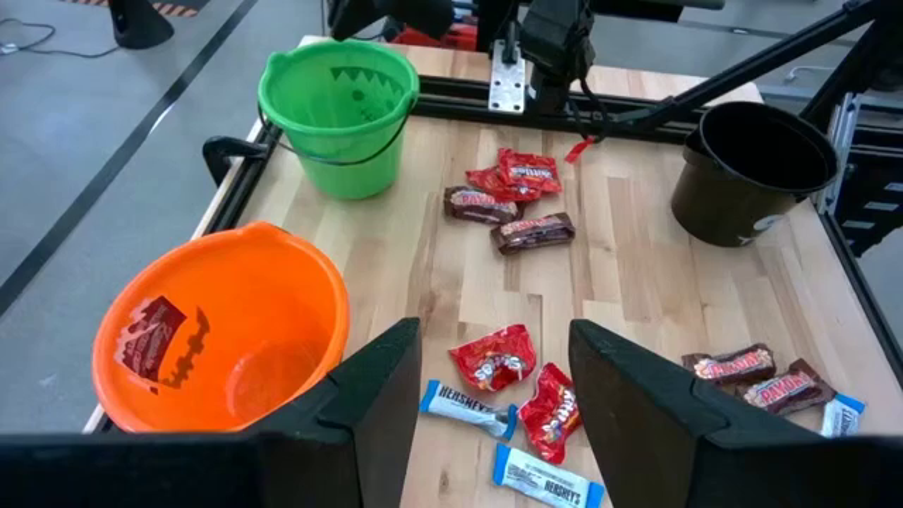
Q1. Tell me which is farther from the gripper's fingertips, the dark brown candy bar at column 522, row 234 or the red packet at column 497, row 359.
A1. The dark brown candy bar

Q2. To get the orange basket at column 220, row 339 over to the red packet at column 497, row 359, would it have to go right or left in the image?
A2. Right

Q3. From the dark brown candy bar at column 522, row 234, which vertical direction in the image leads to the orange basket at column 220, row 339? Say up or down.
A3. Down

